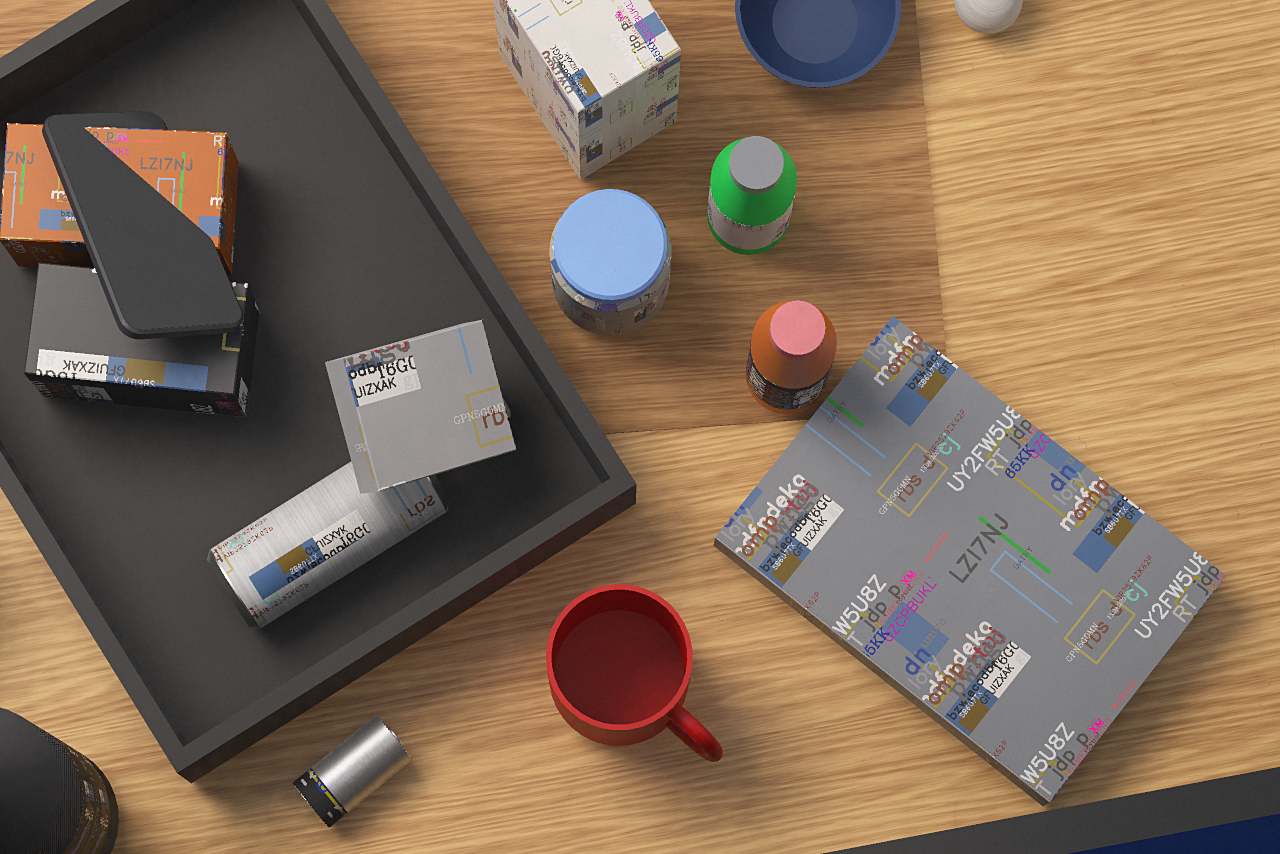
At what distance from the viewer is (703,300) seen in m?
2.261

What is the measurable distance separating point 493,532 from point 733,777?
0.197 meters

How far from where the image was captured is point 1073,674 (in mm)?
2191

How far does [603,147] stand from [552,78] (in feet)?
0.352

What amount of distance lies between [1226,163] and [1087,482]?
21.8 centimetres

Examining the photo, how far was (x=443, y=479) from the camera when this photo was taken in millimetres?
2239

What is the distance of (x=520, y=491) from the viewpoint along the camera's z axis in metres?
2.238

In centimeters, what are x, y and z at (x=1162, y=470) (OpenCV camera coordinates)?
(30.2, 2.5, 224.8)

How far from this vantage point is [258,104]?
89.57 inches

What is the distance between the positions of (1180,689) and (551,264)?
0.435 metres

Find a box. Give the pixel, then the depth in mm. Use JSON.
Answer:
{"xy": [420, 406], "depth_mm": 2158}

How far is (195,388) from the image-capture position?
7.120 ft

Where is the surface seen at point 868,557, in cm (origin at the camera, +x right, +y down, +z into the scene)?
(12.9, 7.4, 220.1)

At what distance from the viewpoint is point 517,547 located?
216.0cm

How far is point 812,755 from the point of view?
2.219m
